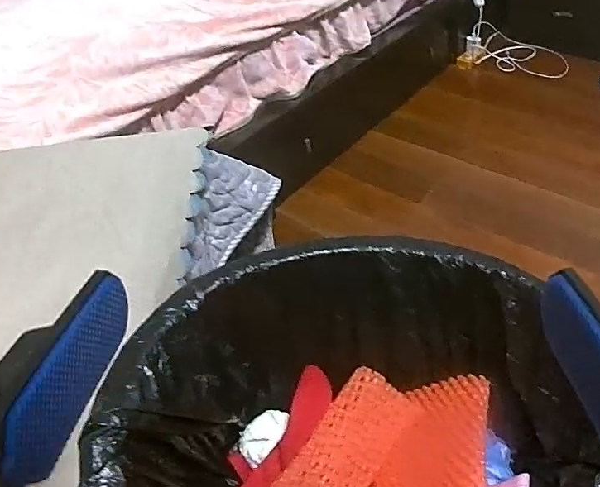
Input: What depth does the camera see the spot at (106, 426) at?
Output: Somewhere near 10.7in.
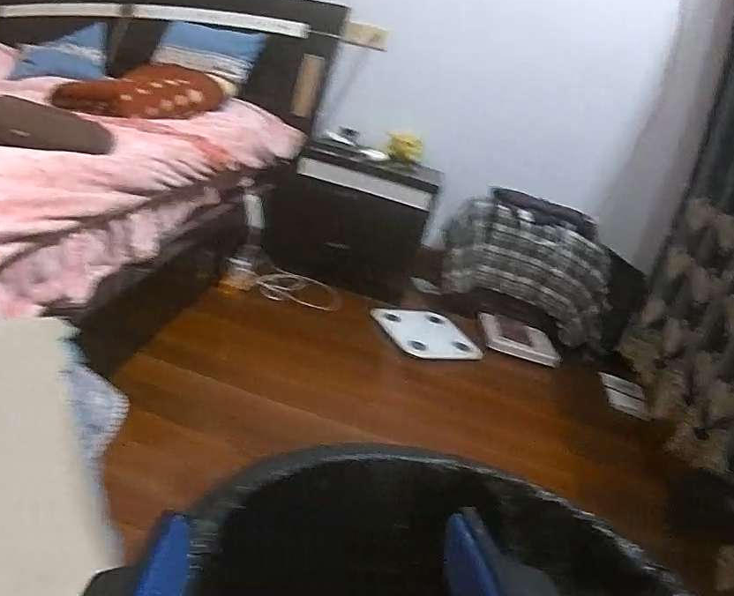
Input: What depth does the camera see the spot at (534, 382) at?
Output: Somewhere near 66.2in.
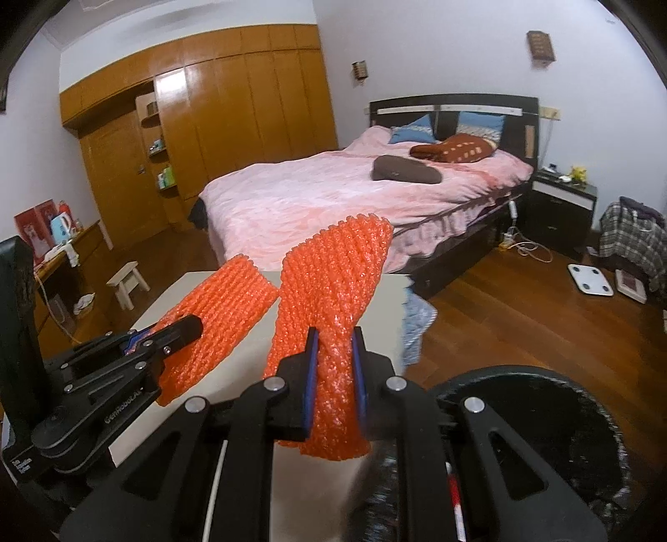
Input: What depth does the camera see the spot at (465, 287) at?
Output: Somewhere near 44.5in.
